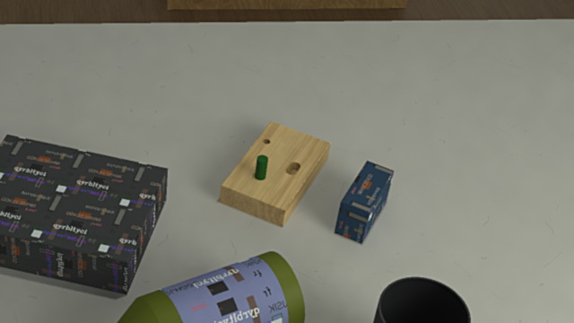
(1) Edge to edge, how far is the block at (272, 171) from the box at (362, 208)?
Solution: around 4 cm
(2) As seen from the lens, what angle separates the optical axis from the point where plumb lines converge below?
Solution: around 50°
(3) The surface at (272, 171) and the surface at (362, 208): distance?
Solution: around 10 cm
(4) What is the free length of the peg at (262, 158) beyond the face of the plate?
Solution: around 2 cm
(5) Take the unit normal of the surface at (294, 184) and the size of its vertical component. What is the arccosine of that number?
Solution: around 1°
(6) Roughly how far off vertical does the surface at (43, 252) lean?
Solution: around 0°
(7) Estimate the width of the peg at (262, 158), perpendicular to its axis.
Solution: around 1 cm
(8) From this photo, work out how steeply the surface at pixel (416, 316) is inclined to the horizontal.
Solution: around 87°
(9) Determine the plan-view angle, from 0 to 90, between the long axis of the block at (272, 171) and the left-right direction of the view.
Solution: around 66°
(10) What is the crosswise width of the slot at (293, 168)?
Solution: around 1 cm
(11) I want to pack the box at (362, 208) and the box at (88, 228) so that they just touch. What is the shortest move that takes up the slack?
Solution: around 15 cm
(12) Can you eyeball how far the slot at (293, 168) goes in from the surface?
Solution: around 1 cm
